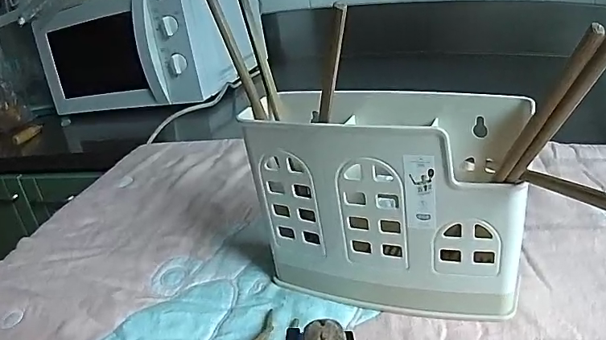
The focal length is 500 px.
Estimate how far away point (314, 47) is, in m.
1.123
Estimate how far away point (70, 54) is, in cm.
94.1
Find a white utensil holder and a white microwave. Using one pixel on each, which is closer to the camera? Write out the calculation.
White utensil holder: at (383, 206), depth ≈ 31.1 cm
White microwave: at (146, 46), depth ≈ 84.5 cm
Compare the depths: 31.1 < 84.5
Closer to the camera: white utensil holder
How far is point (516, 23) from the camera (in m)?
0.946
